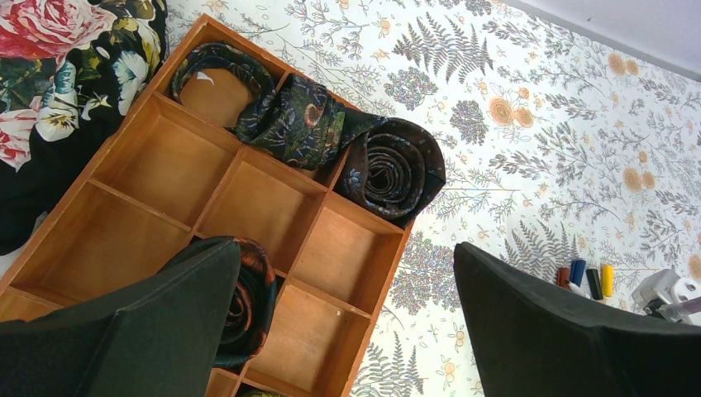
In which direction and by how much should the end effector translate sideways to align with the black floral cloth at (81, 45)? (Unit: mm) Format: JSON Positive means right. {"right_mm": -183}
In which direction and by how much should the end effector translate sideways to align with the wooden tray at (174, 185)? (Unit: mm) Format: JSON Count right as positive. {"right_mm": -157}
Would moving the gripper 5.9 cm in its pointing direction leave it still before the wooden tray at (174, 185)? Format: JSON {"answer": true}
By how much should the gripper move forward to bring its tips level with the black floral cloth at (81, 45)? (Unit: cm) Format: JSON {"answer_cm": 15.5}
